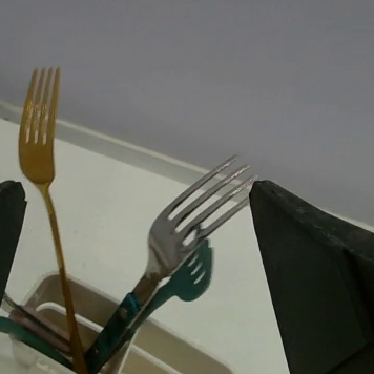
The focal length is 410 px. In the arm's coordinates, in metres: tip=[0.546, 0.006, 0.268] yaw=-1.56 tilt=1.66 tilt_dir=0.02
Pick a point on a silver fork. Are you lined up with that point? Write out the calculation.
Silver fork: at (168, 241)
Spot straight below the gripper: (108, 316)
Error right in the image ≈ 0.021 m
Error up in the image ≈ 0.008 m
Image right, in the arm's axes = (cos(yaw), sin(yaw)) = (cos(-1.56), sin(-1.56)) = (0.011, -1.000)
Image up, in the arm's axes = (-sin(yaw), cos(yaw)) = (1.000, 0.011)
Move = error right * image right + error up * image up = 0.021 * (0.011, -1.000) + 0.008 * (1.000, 0.011) = (0.008, -0.021) m
Target = tip + move = (0.546, 0.006) + (0.008, -0.021) = (0.554, -0.015) m
Length of the move = sqrt(0.008^2 + (-0.021)^2) = 0.022 m
Lined up (within 0.02 m)? 0.022 >= 0.02, so no
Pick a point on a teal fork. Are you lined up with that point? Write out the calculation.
Teal fork: at (193, 275)
Spot straight below the gripper: (108, 316)
Error right in the image ≈ 0.035 m
Error up in the image ≈ -0.003 m
Image right, in the arm's axes = (cos(yaw), sin(yaw)) = (cos(-1.56), sin(-1.56)) = (0.011, -1.000)
Image up, in the arm's axes = (-sin(yaw), cos(yaw)) = (1.000, 0.011)
Move = error right * image right + error up * image up = 0.035 * (0.011, -1.000) + (-0.003) * (1.000, 0.011) = (-0.003, -0.035) m
Target = tip + move = (0.546, 0.006) + (-0.003, -0.035) = (0.543, -0.029) m
Length of the move = sqrt((-0.003)^2 + (-0.035)^2) = 0.035 m
Lined up (within 0.02 m)? 0.035 >= 0.02, so no
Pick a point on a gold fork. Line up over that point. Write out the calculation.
Gold fork: at (39, 137)
Spot straight below the gripper: (108, 316)
Error right in the image ≈ -0.046 m
Error up in the image ≈ 0.057 m
Image right, in the arm's axes = (cos(yaw), sin(yaw)) = (cos(-1.56), sin(-1.56)) = (0.011, -1.000)
Image up, in the arm's axes = (-sin(yaw), cos(yaw)) = (1.000, 0.011)
Move = error right * image right + error up * image up = -0.046 * (0.011, -1.000) + 0.057 * (1.000, 0.011) = (0.056, 0.047) m
Target = tip + move = (0.546, 0.006) + (0.056, 0.047) = (0.602, 0.053) m
Length of the move = sqrt(0.056^2 + 0.047^2) = 0.073 m
Lined up before the move (within 0.02 m)? 0.073 >= 0.02, so no
